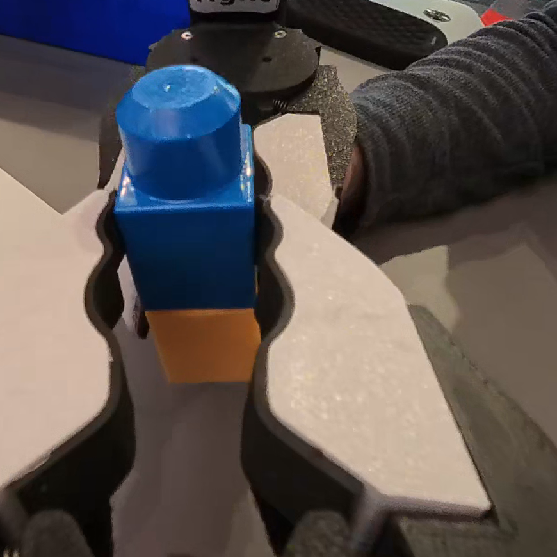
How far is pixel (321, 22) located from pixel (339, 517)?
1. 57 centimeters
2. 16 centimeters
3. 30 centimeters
1
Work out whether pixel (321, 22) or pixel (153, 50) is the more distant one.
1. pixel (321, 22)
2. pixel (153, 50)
1
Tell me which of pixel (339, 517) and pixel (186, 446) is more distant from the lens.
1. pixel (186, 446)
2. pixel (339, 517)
1
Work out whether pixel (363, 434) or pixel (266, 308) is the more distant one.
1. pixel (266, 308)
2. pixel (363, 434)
1
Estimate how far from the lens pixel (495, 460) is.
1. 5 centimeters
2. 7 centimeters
2
